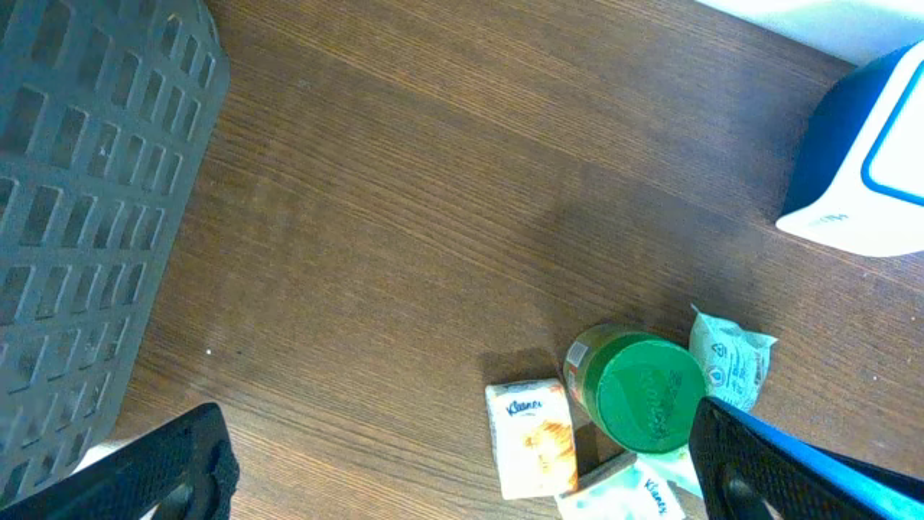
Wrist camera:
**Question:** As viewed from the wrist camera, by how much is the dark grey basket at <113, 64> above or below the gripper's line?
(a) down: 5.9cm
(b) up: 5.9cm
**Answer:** b

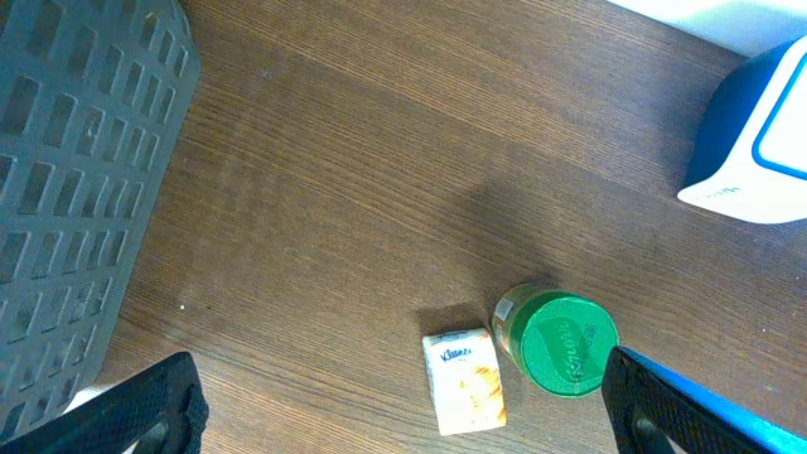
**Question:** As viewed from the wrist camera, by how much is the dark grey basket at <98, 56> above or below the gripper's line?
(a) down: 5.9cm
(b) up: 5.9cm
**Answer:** b

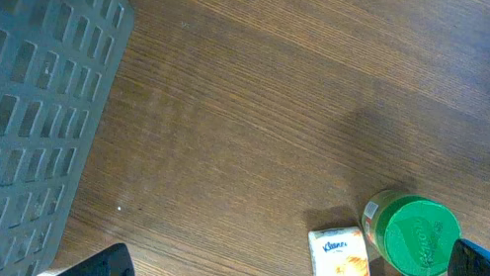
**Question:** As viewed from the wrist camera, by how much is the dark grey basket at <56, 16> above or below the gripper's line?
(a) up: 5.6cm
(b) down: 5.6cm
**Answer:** a

